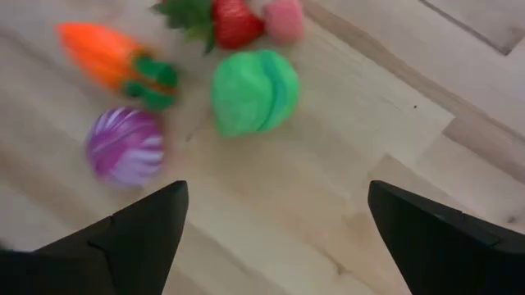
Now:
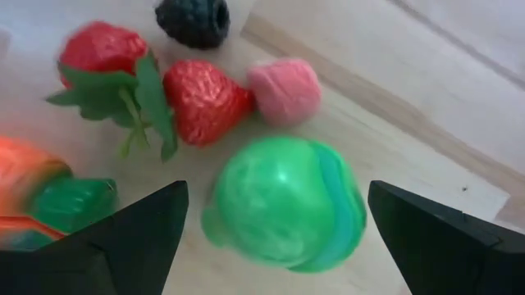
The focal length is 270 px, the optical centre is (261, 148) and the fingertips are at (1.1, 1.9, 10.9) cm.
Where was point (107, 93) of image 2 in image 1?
[184, 11]
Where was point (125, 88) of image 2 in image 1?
[193, 9]
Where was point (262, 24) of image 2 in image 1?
out of view
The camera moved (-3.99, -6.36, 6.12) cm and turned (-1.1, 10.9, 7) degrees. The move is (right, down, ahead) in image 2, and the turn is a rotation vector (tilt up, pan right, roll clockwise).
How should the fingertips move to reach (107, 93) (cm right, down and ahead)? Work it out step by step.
Match in image 1: (184, 11)
Lens distortion: small
With the camera's turn undone = (184, 11) rotated by (1.1, -10.9, -7) degrees = (105, 7)
Parallax in y = 7 − 93 = -86 px
Pixels from centre = 7 − 148 = -141 px
Depth = (focal length × move down − pixels from centre × move ahead) ÷ parallax = (270 × (-6.36) − (-141) × 6.12) ÷ (-86) = (-1717.2 − (-862.92)) ÷ (-86) = -854.28 ÷ (-86) = 9.9 cm
Right of the camera = (x − centre x) × depth ÷ focal length = (107 − 261) × 9.9 ÷ 270 = -5.6 cm
Down from the camera = (y − centre y) × depth ÷ focal length = (93 − 148) × 9.9 ÷ 270 = -2.0 cm
Offset = (right, down, depth) − fingertips = (-5.6, -2.0, 9.9) − (1.1, 1.9, 10.9) = (-6.7, -3.9, -1.0) cm
Between the fingers? no
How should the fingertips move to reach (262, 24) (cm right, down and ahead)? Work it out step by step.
Match in image 1: out of view, so can't triangulate
Depth ≈ 11.9 cm
Right of the camera = (x − centre x) × depth ÷ focal length = (262 − 261) × 11.9 ÷ 270 = 0.0 cm
Down from the camera = (y − centre y) × depth ÷ focal length = (24 − 148) × 11.9 ÷ 270 = -5.5 cm
Offset = (right, down, depth) − fingertips = (0.0, -5.5, 11.9) − (1.1, 1.9, 10.9) = (-1.1, -7.4, 1.0) cm
Between the fingers? no
